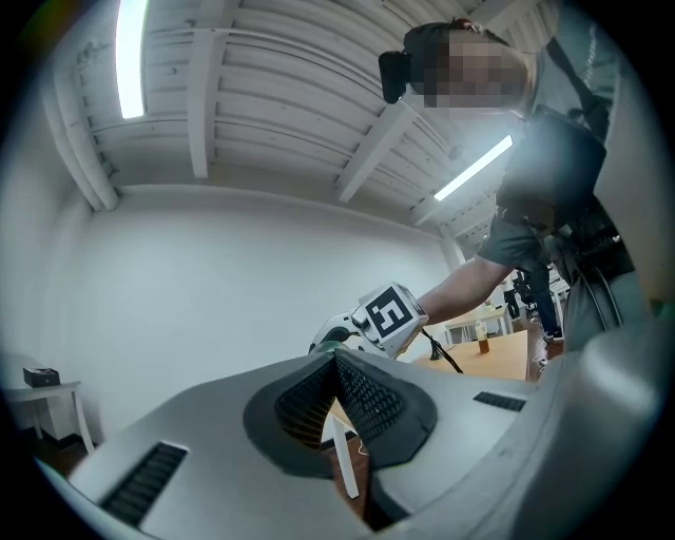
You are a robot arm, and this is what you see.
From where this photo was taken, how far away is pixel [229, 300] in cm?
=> 105 cm
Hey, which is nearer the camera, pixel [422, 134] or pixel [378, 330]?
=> Pixel [378, 330]
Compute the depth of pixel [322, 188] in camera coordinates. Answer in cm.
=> 165 cm
